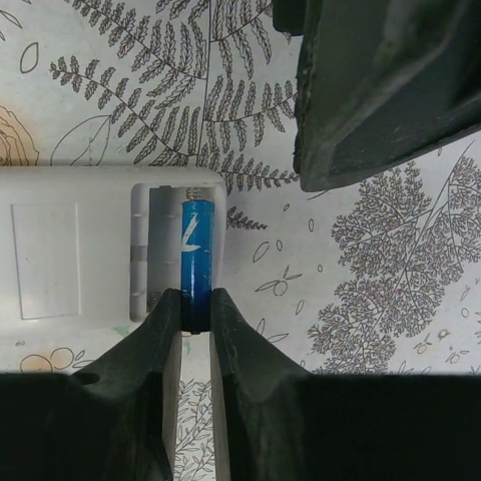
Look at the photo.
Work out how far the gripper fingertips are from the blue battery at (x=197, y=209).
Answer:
Approximately 31 millimeters.
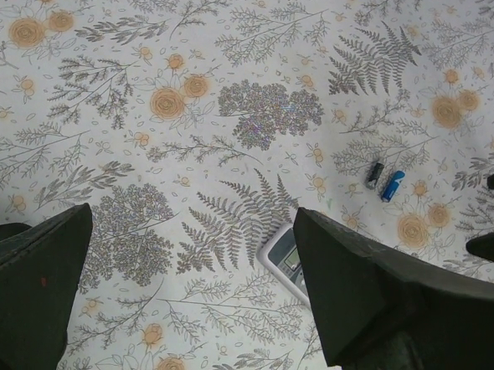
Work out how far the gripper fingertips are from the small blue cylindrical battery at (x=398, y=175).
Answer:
Approximately 368 millimeters.
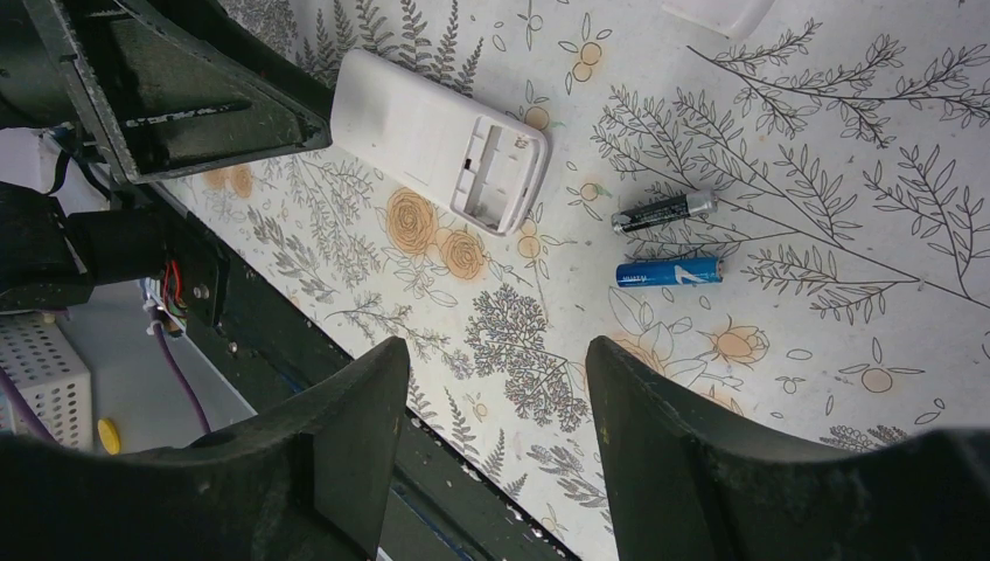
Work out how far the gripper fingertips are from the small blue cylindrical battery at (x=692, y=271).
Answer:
Approximately 96 millimeters.
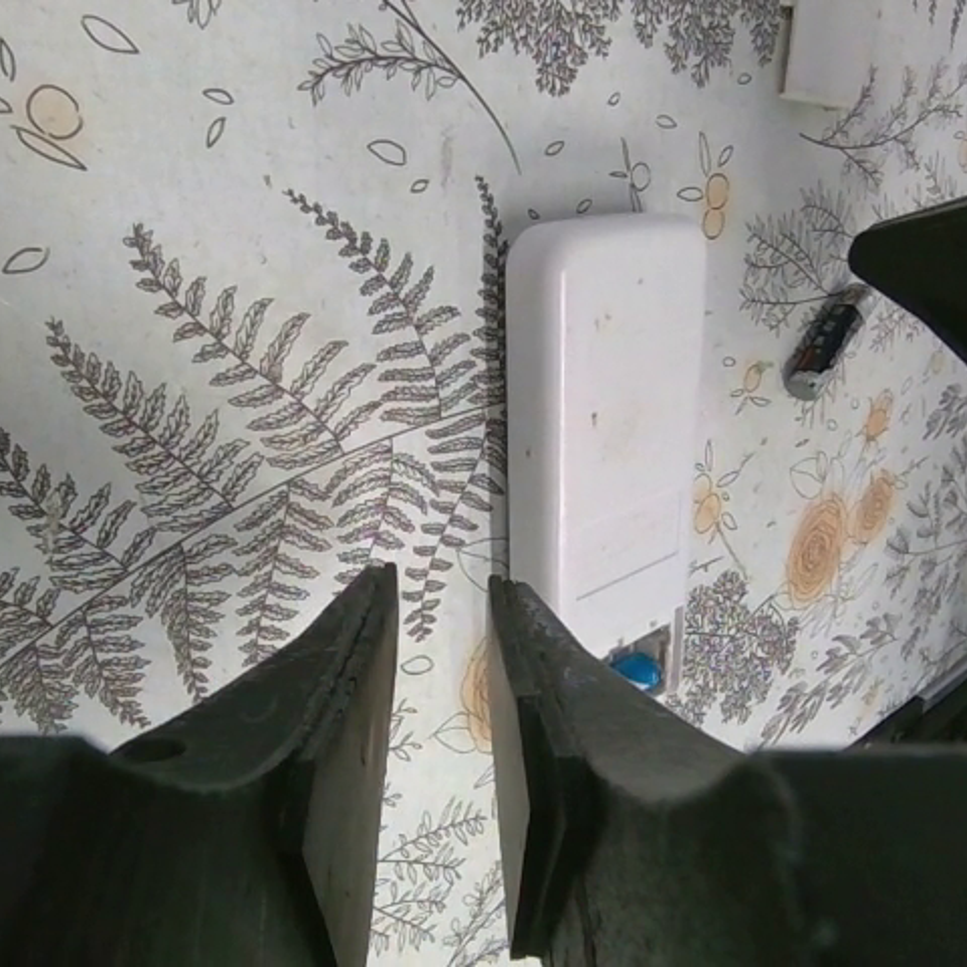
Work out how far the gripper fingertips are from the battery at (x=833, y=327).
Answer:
Approximately 183 millimeters.
